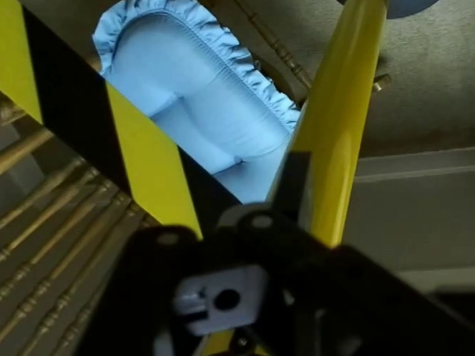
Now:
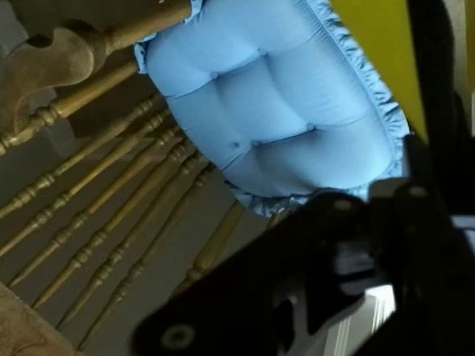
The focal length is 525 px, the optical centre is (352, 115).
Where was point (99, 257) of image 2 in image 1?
[46, 304]
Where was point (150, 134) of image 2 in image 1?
[91, 182]
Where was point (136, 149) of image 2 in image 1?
[78, 197]
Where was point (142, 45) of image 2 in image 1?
hidden
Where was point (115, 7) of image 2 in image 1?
hidden
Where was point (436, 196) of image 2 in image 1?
on the gripper
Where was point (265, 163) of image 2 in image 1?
hidden
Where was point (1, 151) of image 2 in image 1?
out of view
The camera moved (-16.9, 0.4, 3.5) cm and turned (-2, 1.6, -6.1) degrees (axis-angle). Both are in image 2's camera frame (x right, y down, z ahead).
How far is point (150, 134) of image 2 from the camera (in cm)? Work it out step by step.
In image 1: (91, 182)
Lens distortion: small
Without the rotation = (91, 182) rotated by (2, -1.6, 6.1) degrees = (69, 135)
Disparity in x = 69 − 150 = -81 px
Pixels from centre = 69 − 352 = -283 px
Depth = (focal length × move right − pixels from centre × move ahead) / disparity = (525 × (-16.9) − (-283) × 3.5) / (-81) = (-8872.5 − (-990.5)) / (-81) = -7882 / (-81) = 97.3 cm
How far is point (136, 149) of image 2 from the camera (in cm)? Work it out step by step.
In image 1: (78, 197)
Lens distortion: small
Without the rotation = (78, 197) rotated by (2, -1.6, 6.1) degrees = (54, 149)
Disparity in x = 54 − 136 = -82 px
Pixels from centre = 54 − 352 = -298 px
Depth = (focal length × move right − pixels from centre × move ahead) / disparity = (525 × (-16.9) − (-298) × 3.5) / (-82) = (-8872.5 − (-1043)) / (-82) = -7829.5 / (-82) = 95.5 cm
